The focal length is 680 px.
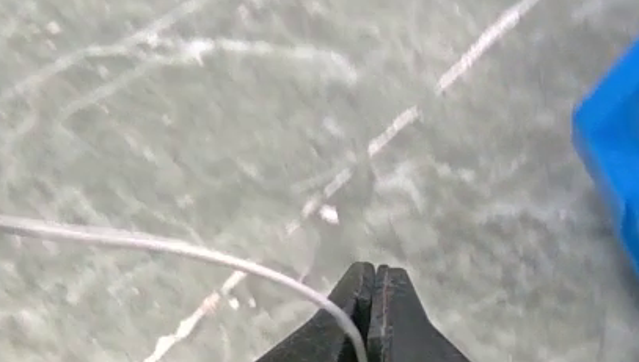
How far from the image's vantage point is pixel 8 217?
0.374m

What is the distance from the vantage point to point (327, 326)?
0.104m

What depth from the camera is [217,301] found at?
1.064ft

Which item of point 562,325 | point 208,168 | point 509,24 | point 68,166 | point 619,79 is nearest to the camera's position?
point 619,79

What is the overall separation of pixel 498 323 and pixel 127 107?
22.3cm

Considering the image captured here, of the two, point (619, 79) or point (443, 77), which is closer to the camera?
point (619, 79)

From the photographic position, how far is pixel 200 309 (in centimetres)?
32.6

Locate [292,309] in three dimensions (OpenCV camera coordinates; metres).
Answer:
(-0.011, 0.058, 0.311)

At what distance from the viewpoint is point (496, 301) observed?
282 mm

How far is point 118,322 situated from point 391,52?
0.608 ft

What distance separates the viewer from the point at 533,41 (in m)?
0.313

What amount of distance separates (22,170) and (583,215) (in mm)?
290

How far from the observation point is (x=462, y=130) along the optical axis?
0.311m

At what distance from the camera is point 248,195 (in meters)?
0.336

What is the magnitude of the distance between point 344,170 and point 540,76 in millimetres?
102

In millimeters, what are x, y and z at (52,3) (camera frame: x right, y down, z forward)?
(-151, -102, 415)

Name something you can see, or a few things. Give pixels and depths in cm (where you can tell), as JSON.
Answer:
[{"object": "blue bin", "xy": [627, 177], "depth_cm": 22.7}, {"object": "white strand", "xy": [43, 229]}]

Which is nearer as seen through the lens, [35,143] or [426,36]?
[426,36]
